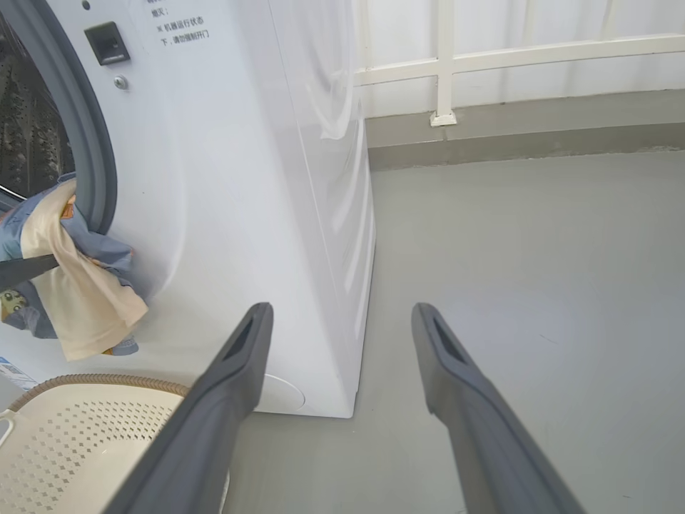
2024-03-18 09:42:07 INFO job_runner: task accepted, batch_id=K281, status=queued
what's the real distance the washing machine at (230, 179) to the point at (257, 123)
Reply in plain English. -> Roughly 44 mm in a straight line.
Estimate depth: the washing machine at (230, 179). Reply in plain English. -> That's 223 mm.
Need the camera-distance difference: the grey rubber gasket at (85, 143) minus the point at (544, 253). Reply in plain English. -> I'd say -389 mm.
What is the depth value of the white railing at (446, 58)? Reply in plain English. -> Its depth is about 826 mm.
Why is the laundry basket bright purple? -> It isn't purple; the basket is cream-coloured with a brown rim.
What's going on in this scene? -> It looks like laundry is being unloaded from or loaded into a front-loading washer, with blue and cream fabric hanging out of its round opening. A dark gripper tip is at the fabric, and a perforated basket sits below. The open gripper in the foreground points towards a plain grey floor.
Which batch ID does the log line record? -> K281
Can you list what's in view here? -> There's a front-loading washing machine, some clothing, a laundry basket, a railing, a smooth floor and some gripper fingers.
